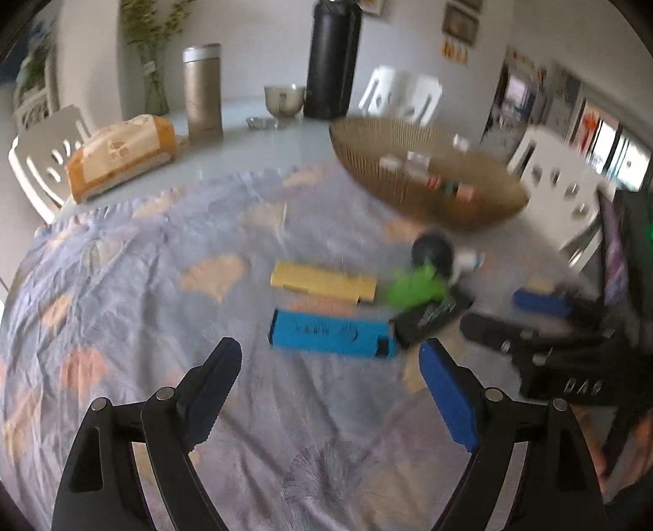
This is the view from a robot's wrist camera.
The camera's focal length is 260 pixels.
What depth would a depth sensor at the camera report for point x=429, y=428? I need it in cm. Answer in JSON.
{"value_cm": 12.9}
Estimate the camera's range to point x=460, y=253. I need it in cm. Answer in JSON.
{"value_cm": 21.4}
what depth is point x=456, y=444 at
I need it in cm. Answer in JSON.
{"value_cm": 11.9}
From this vantage point, how far off is point x=324, y=360? I need it in cm. Answer in JSON.
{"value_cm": 15.9}
More than 30 centimetres between the camera and point x=391, y=267? Answer in JSON.
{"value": false}
Where along the depth axis is point x=170, y=362, counting from the camera? I need it in cm. Answer in JSON.
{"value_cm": 14.0}
is point x=426, y=453 closer than 18 centimetres to the camera
Answer in JSON.
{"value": true}
